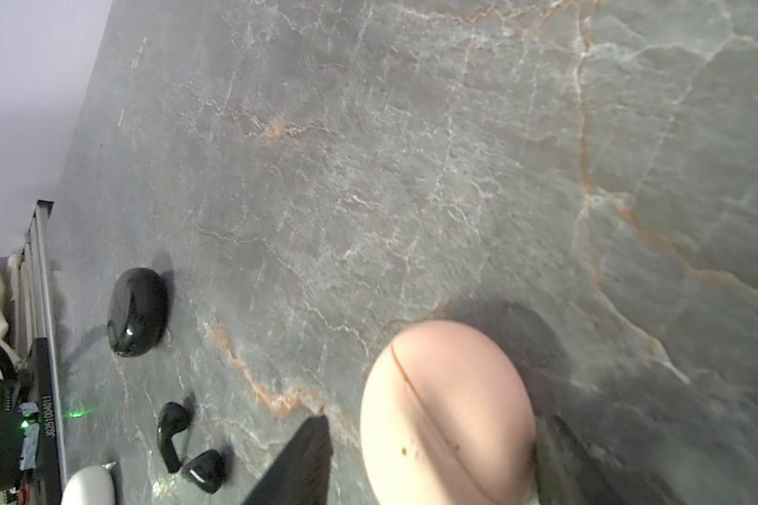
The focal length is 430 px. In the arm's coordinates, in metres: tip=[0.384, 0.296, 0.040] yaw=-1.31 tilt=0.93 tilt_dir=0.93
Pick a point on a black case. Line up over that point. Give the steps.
Black case: at (137, 310)
Spot straight below the gripper: (443, 434)
Gap right in the image ≈ -0.226 m
Gap up in the image ≈ 0.022 m
Image right, in the arm's axes = (cos(yaw), sin(yaw)) = (cos(-1.31), sin(-1.31)) = (0.258, -0.966)
Image up, in the arm's axes = (-sin(yaw), cos(yaw)) = (0.966, 0.258)
Move = gap right × image right + gap up × image up = -0.226 × (0.258, -0.966) + 0.022 × (0.966, 0.258) = (-0.037, 0.224) m
New position = tip + move = (0.384, 0.296) + (-0.037, 0.224) = (0.347, 0.520) m
Distance to move = √((-0.037)² + 0.224²) = 0.227 m
Lined up before moving (within 0.02 m)? 0.227 ≥ 0.02, so no
